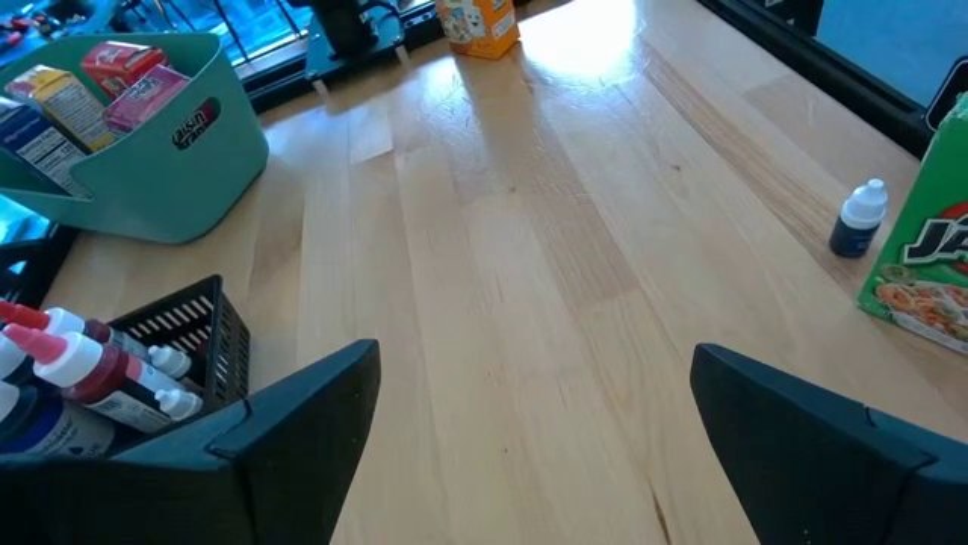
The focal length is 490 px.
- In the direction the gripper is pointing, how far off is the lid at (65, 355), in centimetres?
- ~13.2 cm
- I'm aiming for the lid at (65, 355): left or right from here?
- left
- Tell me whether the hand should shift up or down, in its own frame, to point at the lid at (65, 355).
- down
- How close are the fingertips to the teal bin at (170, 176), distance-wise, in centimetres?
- ~43.2 cm
